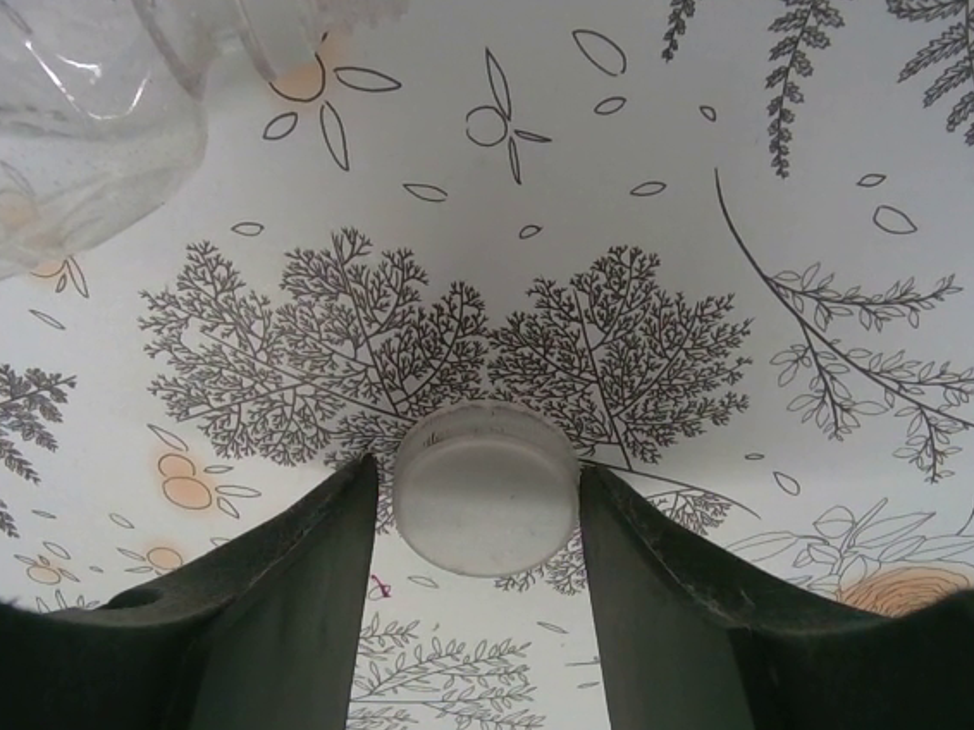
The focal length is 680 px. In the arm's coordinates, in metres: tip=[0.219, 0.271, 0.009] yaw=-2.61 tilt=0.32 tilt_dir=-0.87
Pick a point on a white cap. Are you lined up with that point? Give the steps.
White cap: pixel (484, 488)
Where the gripper would land: (475, 475)
Gap right in the picture ≈ 0.003 m
Gap up in the picture ≈ 0.005 m
Picture right, in the arm's axes = (cos(yaw), sin(yaw)) = (cos(-2.61), sin(-2.61)) = (-0.862, -0.507)
Picture up, in the arm's axes = (-sin(yaw), cos(yaw)) = (0.507, -0.862)
Move = gap right * picture right + gap up * picture up = 0.003 * (-0.862, -0.507) + 0.005 * (0.507, -0.862) = (0.000, -0.006) m
New position = tip + move = (0.219, 0.271) + (0.000, -0.006) = (0.219, 0.265) m
Length of the move = sqrt(0.000^2 + (-0.006)^2) = 0.006 m
Lined up (within 0.02 m)? 0.006 < 0.02, so yes
